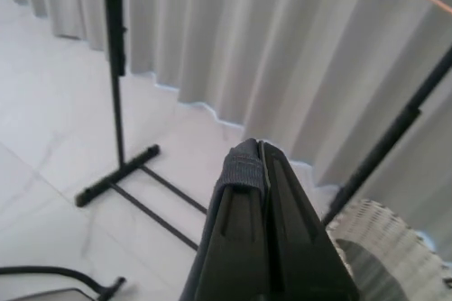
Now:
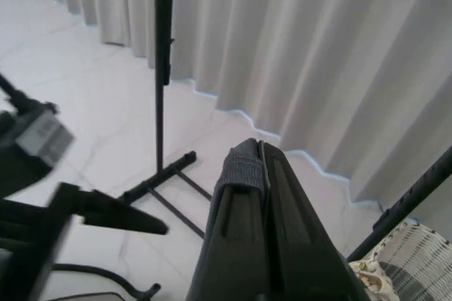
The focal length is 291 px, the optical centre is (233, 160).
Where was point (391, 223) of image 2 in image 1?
[343, 199]
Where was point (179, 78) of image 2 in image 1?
[138, 72]
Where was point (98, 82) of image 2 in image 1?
[52, 77]
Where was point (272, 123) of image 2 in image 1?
[235, 114]
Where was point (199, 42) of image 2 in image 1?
[158, 34]
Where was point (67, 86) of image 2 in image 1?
[17, 81]
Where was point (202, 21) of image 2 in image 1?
[160, 12]
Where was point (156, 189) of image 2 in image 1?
[119, 184]
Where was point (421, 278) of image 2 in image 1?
[376, 251]
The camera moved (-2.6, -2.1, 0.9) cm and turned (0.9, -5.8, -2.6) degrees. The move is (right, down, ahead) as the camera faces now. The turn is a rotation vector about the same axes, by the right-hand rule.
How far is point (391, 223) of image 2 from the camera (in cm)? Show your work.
Same point in image 1: (343, 199)
Lens distortion: small
Without the rotation = (343, 199) rotated by (-0.9, 5.8, 2.6) degrees = (376, 211)
Parallax in x = 376 - 391 = -15 px
Pixels from centre = 376 - 233 = 143 px
Depth = (focal length · move right - pixels from centre · move ahead) / parallax = (291 · (-2.6) - 143 · 0.9) / (-15) = (-756.6 - 128.7) / (-15) = -885.3 / (-15) = 59.0 cm
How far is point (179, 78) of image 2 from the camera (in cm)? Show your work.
Same point in image 1: (138, 72)
Lens distortion: small
Without the rotation = (138, 72) rotated by (-0.9, 5.8, 2.6) degrees = (174, 76)
Parallax in x = 174 - 179 = -5 px, too small to triangulate
Depth ≈ 169.6 cm
